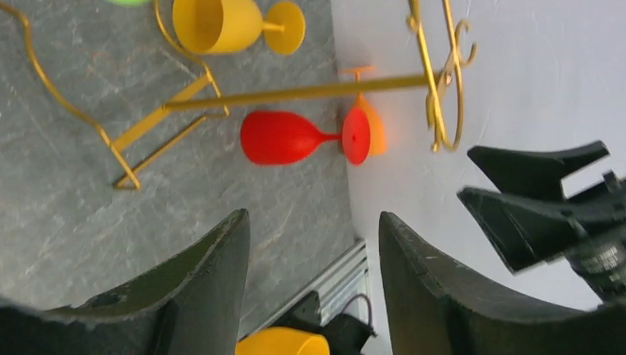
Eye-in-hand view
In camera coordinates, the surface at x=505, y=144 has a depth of 70.7 centimetres.
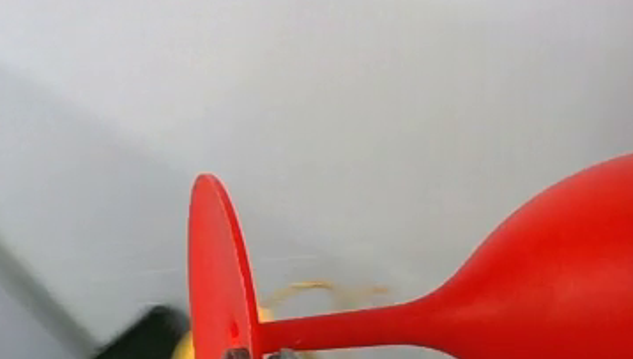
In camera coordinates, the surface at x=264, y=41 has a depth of 62.3 centimetres.
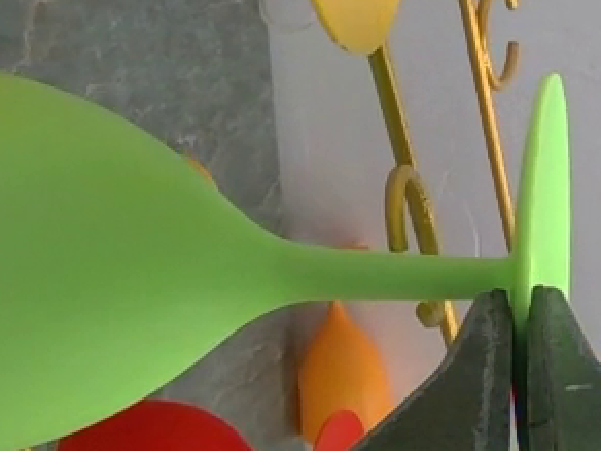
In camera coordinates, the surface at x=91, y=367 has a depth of 16.8 centimetres.
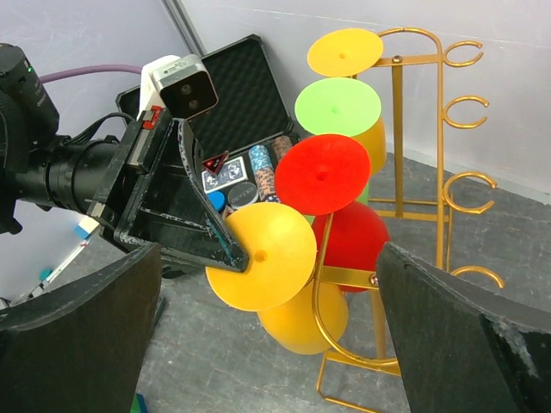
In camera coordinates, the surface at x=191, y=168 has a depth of 27.0 centimetres.
